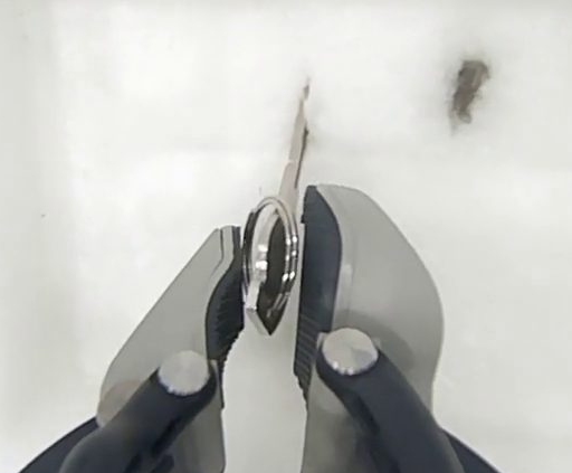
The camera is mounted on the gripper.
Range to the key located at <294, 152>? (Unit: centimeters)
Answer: ~12.6 centimeters.
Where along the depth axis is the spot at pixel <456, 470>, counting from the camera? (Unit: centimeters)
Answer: ~7.1 centimeters.
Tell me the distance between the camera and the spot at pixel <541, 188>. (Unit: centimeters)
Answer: ~11.9 centimeters.
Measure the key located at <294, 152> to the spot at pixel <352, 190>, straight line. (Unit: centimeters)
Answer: ~1.7 centimeters.
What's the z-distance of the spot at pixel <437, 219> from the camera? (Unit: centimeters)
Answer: ~12.6 centimeters.
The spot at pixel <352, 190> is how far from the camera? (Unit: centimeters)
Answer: ~12.0 centimeters.
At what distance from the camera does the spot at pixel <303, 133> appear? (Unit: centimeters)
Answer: ~12.5 centimeters.
